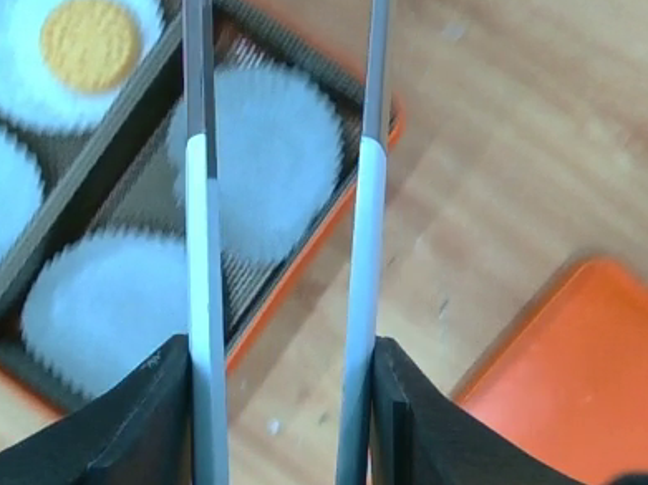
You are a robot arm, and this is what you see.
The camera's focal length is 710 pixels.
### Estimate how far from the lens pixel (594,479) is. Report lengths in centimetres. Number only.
35.8

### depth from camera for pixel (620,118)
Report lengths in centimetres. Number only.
36.1

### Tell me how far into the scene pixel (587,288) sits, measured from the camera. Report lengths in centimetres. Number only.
35.9

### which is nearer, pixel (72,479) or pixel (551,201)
pixel (72,479)

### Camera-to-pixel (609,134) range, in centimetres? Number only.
36.0

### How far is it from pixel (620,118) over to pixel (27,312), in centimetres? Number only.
30.6

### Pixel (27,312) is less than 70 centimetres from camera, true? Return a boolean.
True

